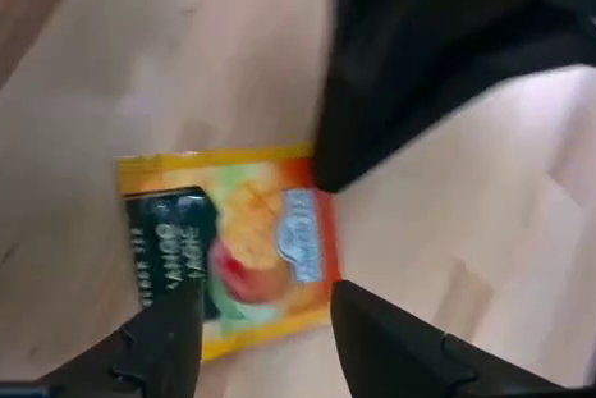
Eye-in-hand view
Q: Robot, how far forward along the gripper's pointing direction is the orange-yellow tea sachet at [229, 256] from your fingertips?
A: Around 3 centimeters.
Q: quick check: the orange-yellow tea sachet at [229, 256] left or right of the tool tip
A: Left.
